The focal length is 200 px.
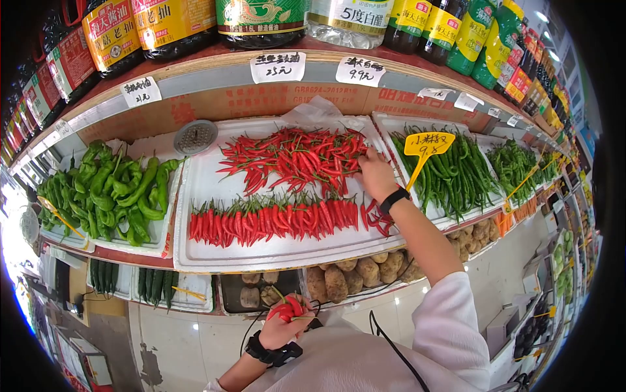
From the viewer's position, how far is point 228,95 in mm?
531

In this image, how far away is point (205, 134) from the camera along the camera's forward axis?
1.751 ft

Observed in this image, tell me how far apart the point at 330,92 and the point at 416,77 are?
0.394m

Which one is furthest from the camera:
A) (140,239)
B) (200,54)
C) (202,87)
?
(140,239)

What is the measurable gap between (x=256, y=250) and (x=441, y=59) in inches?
20.65

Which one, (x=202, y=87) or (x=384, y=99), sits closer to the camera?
(x=202, y=87)

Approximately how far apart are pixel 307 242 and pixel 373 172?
0.703ft

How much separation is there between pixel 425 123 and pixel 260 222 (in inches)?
29.07

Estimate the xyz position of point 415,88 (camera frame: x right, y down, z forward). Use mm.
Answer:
(163, -138, 231)

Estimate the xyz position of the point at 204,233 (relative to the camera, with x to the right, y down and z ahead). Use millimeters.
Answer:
(-218, 108, 398)

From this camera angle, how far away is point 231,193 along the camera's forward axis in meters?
0.486

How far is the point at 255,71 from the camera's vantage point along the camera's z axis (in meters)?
0.193

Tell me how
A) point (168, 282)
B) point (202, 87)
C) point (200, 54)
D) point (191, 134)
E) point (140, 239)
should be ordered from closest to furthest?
point (200, 54) < point (202, 87) < point (140, 239) < point (191, 134) < point (168, 282)

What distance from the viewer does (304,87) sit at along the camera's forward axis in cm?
54.7

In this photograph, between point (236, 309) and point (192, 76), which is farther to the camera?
point (236, 309)

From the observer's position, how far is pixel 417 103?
2.053 feet

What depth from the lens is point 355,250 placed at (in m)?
0.409

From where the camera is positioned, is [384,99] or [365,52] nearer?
[365,52]

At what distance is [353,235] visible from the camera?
0.453m

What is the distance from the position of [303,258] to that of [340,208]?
0.142 meters

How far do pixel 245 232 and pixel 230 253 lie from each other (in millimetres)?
59

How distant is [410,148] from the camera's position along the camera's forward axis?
0.326m

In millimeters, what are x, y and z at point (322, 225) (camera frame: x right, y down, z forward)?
(46, 92, 448)
